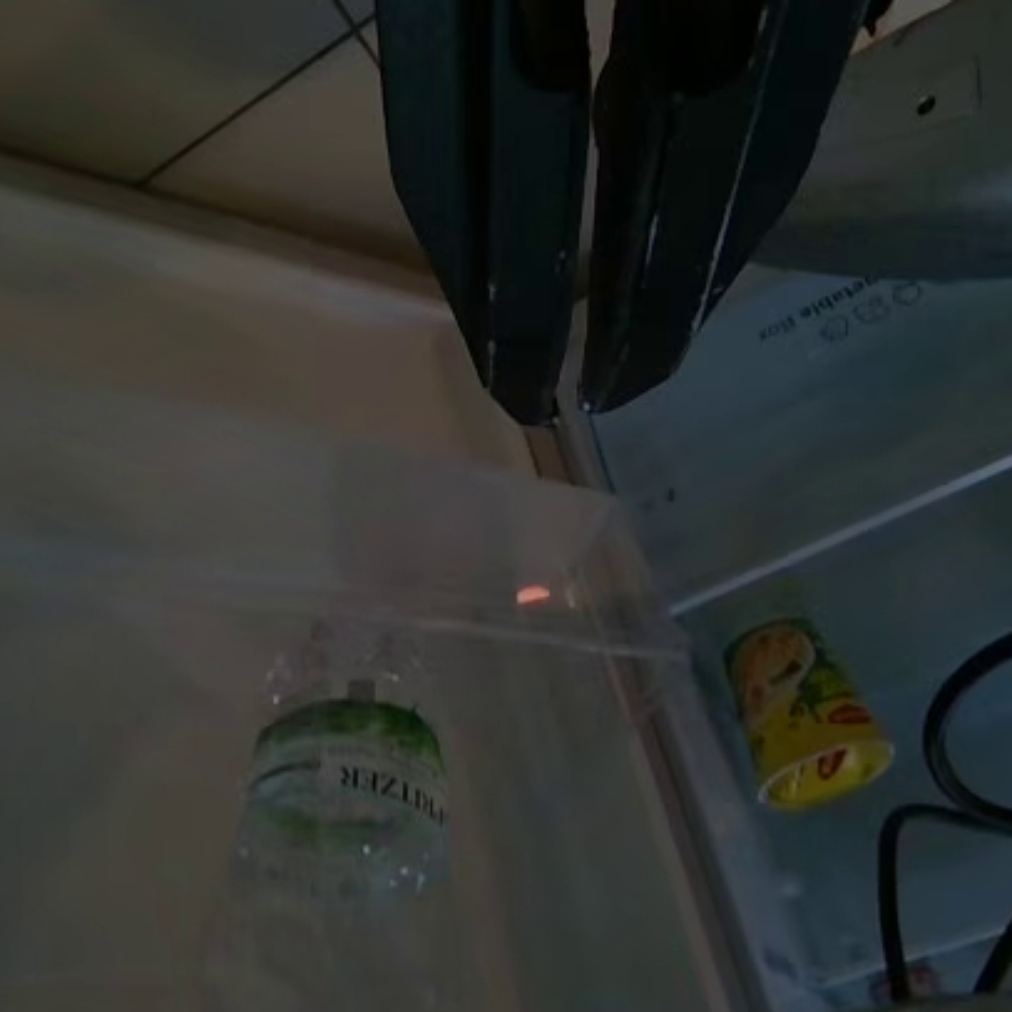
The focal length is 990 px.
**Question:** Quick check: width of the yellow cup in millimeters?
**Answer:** Approximately 67 mm.

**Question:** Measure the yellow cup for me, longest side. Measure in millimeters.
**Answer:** Approximately 108 mm.

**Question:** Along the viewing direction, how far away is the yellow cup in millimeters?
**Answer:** Approximately 563 mm.

